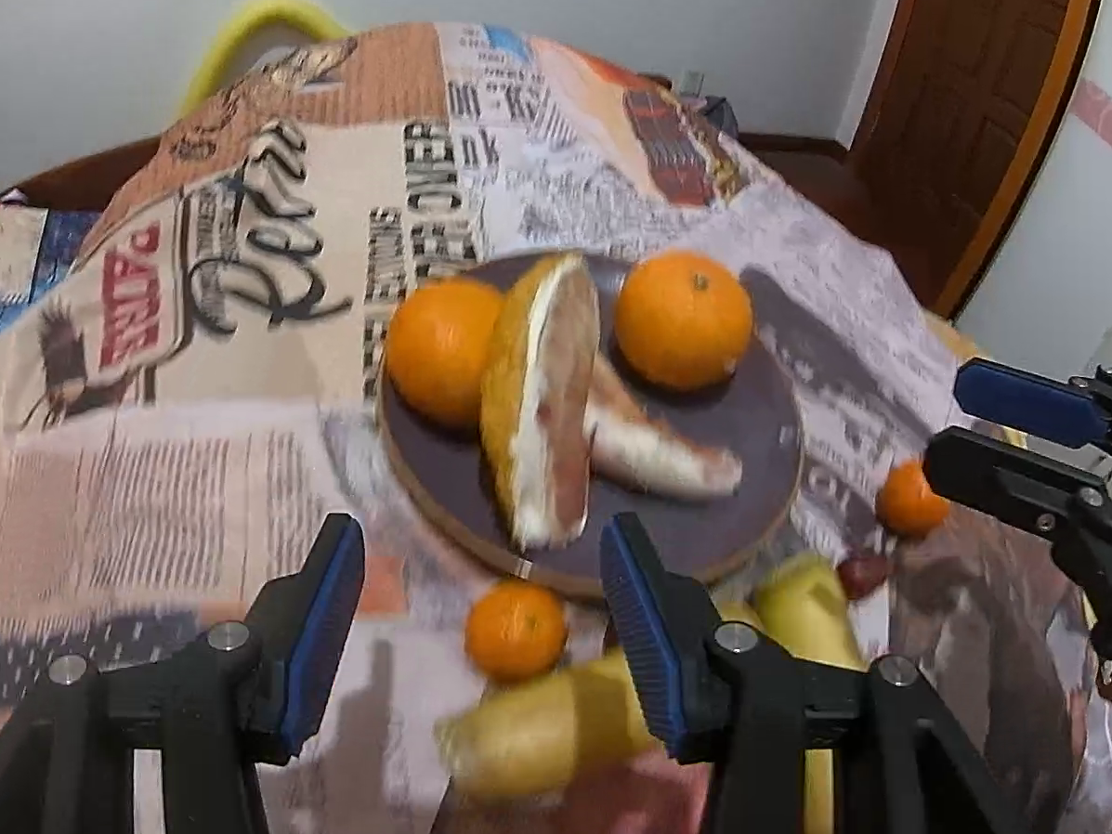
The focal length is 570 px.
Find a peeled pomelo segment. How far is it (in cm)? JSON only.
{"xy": [532, 418], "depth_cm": 18.9}
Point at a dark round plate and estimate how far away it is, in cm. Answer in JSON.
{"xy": [750, 414], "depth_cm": 25.4}
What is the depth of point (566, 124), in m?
0.504
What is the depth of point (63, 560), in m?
0.185
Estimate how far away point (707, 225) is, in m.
0.388
